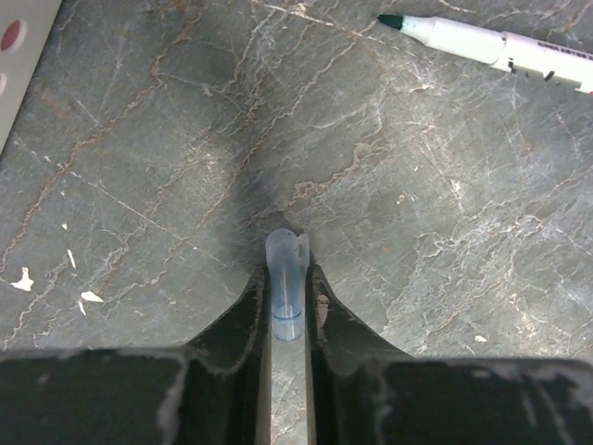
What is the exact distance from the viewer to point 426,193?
0.458 ft

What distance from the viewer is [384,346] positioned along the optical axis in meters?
0.081

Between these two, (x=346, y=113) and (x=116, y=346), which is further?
(x=116, y=346)

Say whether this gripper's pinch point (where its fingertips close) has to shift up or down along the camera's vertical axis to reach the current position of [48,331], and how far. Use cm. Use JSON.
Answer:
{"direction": "down", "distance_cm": 2.5}

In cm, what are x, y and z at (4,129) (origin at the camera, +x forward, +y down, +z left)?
(11.9, -2.8, 8.8)

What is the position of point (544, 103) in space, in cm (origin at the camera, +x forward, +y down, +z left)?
(12.8, -3.8, -8.0)

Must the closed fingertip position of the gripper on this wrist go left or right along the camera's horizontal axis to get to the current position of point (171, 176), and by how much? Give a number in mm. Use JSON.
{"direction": "left", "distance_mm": 40}

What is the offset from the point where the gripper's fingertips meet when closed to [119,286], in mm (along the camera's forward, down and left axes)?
(3, 5, 65)

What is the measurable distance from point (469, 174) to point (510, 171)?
0.014 m

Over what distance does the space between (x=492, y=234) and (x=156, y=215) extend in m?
0.122

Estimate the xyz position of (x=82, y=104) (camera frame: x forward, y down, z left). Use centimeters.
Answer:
(12.5, -3.7, 6.7)

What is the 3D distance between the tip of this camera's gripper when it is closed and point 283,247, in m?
0.014

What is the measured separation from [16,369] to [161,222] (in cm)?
11.2

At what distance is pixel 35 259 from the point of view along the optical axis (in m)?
0.147

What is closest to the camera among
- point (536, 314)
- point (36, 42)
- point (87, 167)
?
point (36, 42)

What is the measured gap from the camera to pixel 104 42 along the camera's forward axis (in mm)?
117

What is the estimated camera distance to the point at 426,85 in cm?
12.5

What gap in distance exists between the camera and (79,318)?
158mm

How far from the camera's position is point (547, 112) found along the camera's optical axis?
0.423ft

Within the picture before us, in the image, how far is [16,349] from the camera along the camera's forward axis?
0.164m

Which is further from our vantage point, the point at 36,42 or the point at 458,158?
the point at 458,158

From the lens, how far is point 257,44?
0.119 meters

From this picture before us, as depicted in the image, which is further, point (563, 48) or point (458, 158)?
point (458, 158)

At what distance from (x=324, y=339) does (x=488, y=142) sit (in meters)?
0.093

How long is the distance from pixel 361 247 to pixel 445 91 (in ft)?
0.196

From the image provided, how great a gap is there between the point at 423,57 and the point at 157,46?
0.263 feet

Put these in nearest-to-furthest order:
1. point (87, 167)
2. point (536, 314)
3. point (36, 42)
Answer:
point (36, 42), point (87, 167), point (536, 314)
